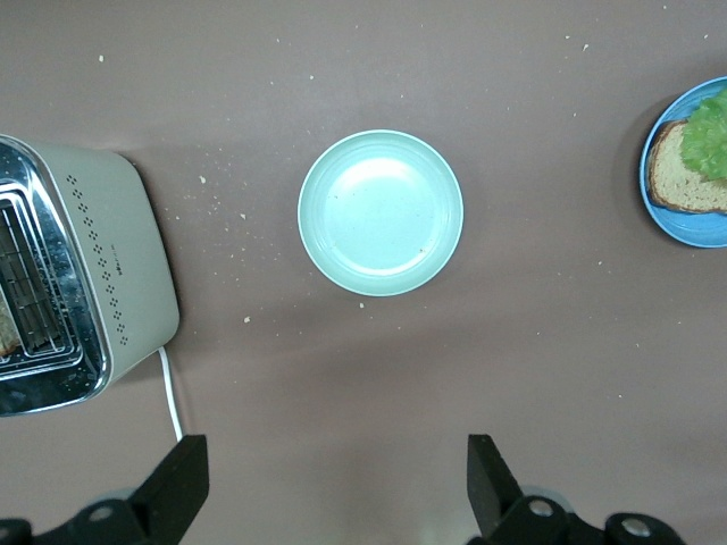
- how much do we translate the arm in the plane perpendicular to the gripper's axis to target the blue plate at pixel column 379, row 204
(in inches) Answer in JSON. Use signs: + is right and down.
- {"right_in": 1.0, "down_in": -4.6}
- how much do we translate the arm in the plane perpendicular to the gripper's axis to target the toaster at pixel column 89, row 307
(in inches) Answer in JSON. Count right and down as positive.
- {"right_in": -9.4, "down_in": -0.6}
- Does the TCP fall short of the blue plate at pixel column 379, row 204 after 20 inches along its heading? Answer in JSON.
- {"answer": false}
